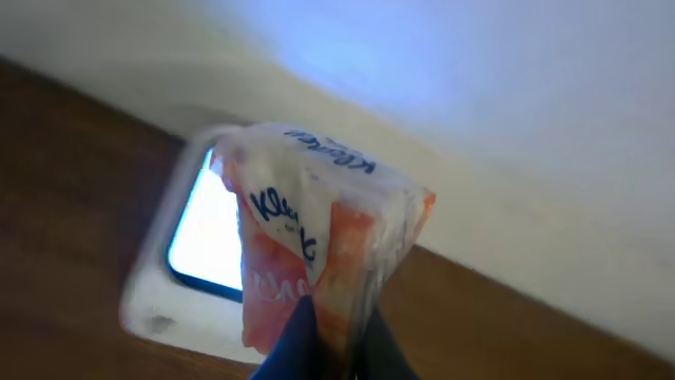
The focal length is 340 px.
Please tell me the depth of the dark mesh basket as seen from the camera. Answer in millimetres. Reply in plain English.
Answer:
This photo doesn't show any dark mesh basket.
